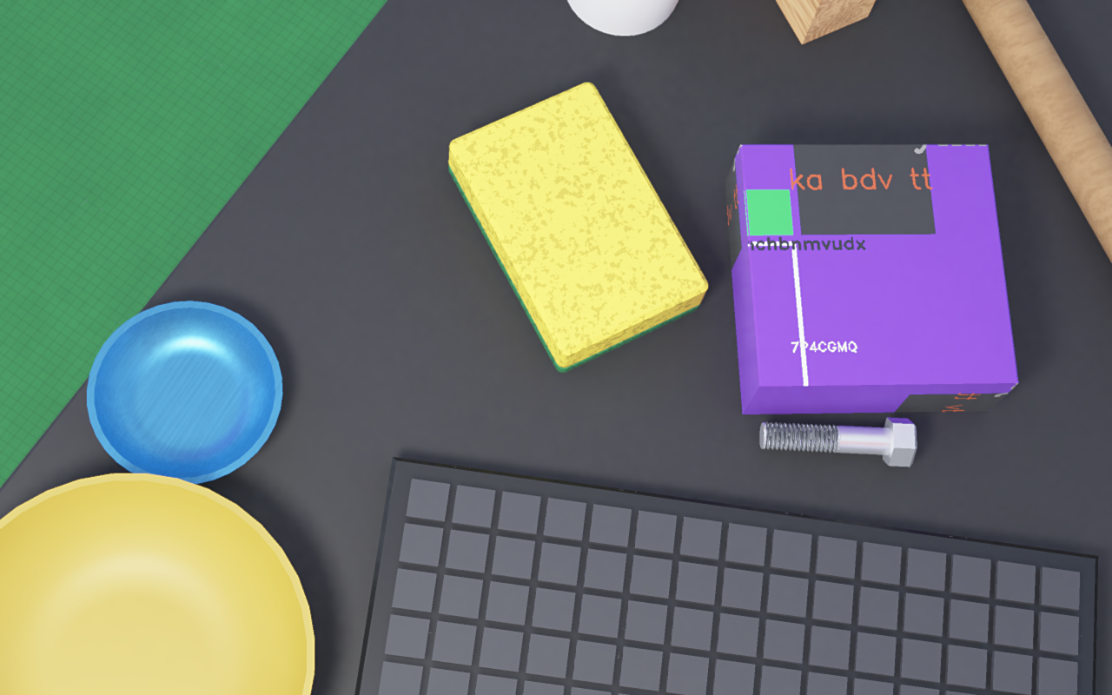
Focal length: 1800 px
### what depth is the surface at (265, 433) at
~0.744m

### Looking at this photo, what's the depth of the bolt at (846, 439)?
~0.766m

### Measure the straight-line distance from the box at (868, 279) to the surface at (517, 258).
~0.149m

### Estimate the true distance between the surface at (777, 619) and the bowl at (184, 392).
~0.266m

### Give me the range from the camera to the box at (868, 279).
~0.762m

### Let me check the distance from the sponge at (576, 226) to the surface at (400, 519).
~0.147m

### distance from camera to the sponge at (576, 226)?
~0.776m

